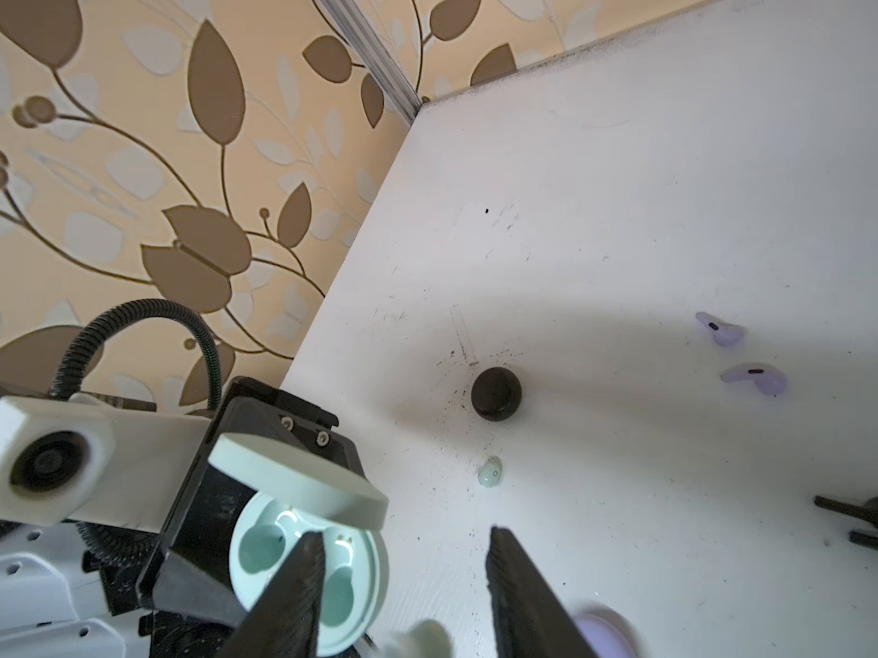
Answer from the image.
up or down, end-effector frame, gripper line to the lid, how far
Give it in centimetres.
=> up: 1.0 centimetres
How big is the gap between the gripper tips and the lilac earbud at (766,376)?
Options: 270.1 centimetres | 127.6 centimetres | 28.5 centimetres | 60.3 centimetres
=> 28.5 centimetres
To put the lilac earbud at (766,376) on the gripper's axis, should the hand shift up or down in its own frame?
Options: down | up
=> down
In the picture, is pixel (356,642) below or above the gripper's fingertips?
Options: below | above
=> below
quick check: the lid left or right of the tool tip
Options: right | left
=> left
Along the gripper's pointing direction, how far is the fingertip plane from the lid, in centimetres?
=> 1.2 centimetres
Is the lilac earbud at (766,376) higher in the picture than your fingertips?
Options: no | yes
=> yes
